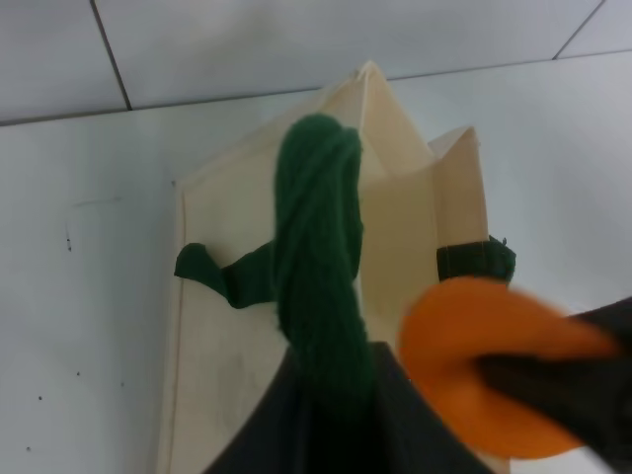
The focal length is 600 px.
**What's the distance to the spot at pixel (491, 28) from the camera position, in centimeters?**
49.6

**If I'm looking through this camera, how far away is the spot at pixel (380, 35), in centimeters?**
47.6

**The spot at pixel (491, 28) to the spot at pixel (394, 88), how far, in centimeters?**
9.4

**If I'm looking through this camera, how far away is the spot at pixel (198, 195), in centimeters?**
48.8

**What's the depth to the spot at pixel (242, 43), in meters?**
0.452

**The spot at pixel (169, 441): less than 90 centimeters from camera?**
Yep.

